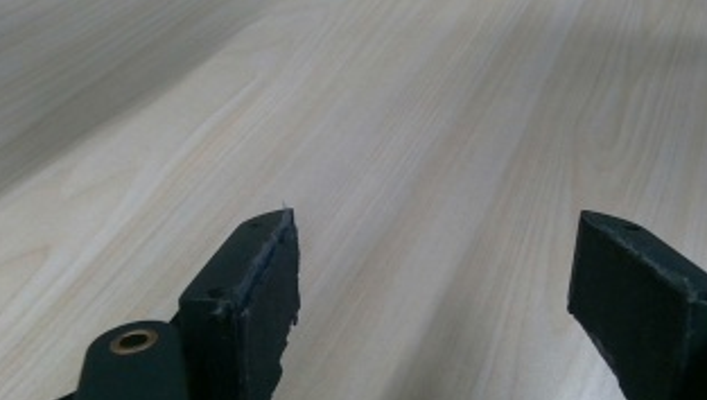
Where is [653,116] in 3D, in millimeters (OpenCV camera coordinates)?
(143, -40, 222)

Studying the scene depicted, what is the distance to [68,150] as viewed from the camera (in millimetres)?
209

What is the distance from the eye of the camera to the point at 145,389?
0.06m

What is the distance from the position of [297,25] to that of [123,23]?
0.09 metres

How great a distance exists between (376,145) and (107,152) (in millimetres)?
110

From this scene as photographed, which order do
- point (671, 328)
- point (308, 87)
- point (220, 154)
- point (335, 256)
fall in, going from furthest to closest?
point (308, 87) → point (220, 154) → point (335, 256) → point (671, 328)

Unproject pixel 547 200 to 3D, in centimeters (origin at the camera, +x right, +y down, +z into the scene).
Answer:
(7.8, 0.0, 19.2)

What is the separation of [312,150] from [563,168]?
10.6 centimetres

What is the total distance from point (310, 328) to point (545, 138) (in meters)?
0.13

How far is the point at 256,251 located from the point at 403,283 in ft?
0.31

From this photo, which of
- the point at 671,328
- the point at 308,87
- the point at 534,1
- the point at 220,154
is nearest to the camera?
the point at 671,328

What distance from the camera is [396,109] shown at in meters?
0.22

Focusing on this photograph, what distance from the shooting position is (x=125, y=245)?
0.592 feet

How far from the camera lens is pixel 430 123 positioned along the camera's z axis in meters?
0.22

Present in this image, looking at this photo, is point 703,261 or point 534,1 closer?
point 703,261

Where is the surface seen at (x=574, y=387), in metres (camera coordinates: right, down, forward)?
(0.069, 0.059, 0.146)

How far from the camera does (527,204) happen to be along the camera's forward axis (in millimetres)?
191

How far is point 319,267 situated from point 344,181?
4.0cm

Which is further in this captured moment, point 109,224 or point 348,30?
point 348,30

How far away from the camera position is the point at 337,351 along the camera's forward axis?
15.5 cm

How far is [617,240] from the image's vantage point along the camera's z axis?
0.275 feet

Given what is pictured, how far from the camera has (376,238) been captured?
181mm

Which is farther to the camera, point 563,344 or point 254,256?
point 563,344
